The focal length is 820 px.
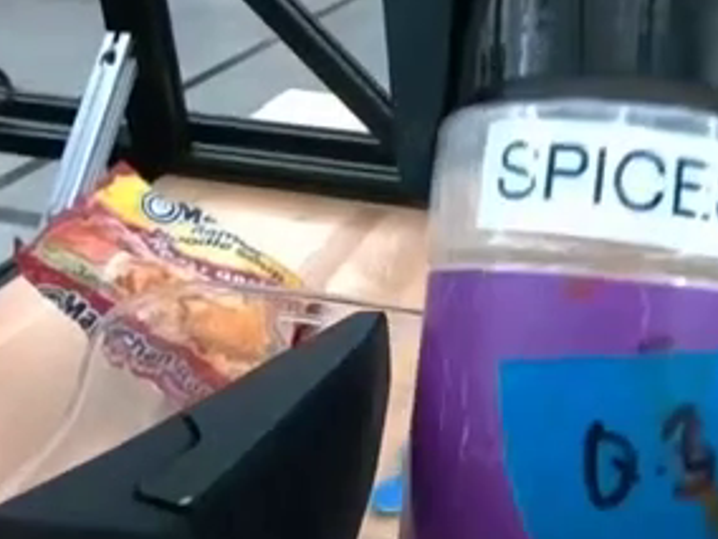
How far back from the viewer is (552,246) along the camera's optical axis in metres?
0.078

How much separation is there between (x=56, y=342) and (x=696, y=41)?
44.8cm

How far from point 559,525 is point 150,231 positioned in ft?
1.175

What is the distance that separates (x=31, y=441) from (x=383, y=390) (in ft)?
1.144

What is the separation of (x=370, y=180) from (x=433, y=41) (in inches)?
18.80

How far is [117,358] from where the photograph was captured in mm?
383

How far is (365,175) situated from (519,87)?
49.7 centimetres

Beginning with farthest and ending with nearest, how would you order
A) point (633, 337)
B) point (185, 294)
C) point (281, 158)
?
point (281, 158) → point (185, 294) → point (633, 337)

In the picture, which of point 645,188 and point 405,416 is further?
point 405,416

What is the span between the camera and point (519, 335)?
78 mm

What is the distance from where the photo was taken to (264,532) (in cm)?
7.4

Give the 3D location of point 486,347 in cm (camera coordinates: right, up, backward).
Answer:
(1.3, -0.8, -8.0)

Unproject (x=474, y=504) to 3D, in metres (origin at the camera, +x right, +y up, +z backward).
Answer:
(0.011, -0.023, -0.080)

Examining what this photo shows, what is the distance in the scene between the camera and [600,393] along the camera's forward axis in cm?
7.5

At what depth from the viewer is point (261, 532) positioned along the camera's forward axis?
0.073m

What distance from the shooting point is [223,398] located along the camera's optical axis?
8.2cm

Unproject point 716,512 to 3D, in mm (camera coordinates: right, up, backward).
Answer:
(33, -23, -73)

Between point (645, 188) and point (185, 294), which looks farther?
point (185, 294)

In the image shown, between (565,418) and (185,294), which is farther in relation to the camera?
(185,294)

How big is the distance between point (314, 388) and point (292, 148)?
56.2 centimetres

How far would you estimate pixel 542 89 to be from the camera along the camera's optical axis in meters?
0.081

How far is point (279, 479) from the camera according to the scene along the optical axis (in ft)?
0.248

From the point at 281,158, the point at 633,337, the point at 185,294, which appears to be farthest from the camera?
the point at 281,158
